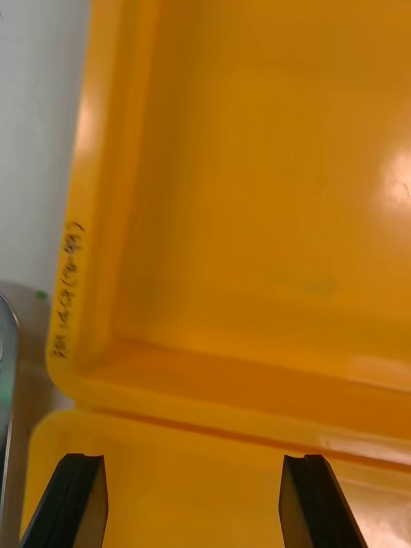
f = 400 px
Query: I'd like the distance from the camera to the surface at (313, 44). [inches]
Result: 10.1 inches
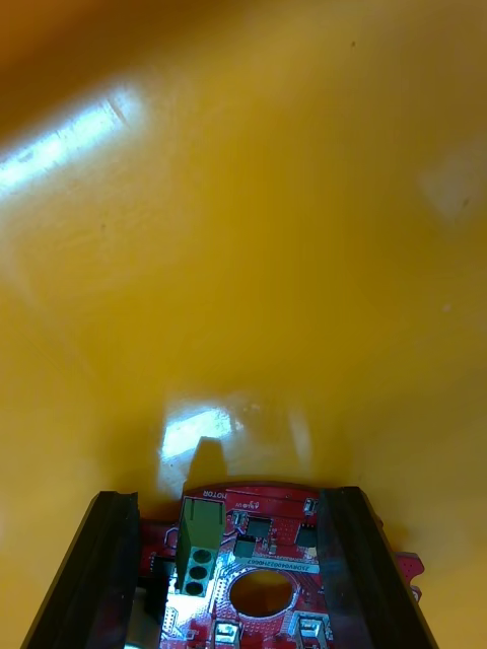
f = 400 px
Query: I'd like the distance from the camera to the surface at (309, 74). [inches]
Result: 2.5 inches
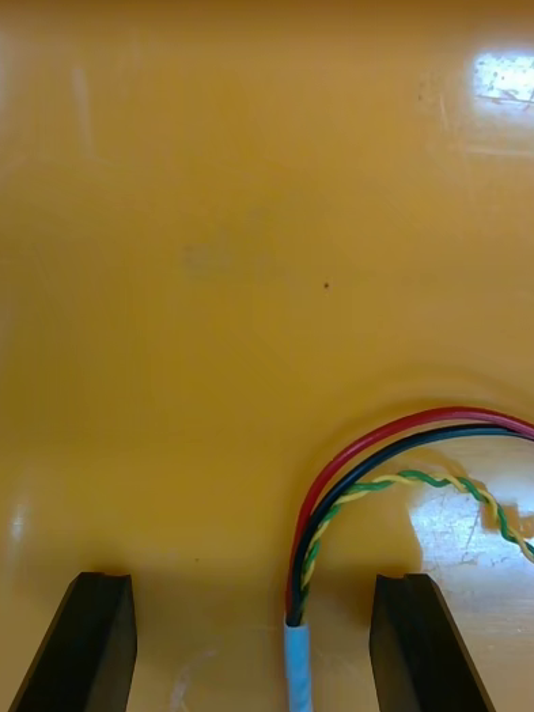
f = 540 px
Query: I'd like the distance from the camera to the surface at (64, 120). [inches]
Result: 3.1 inches
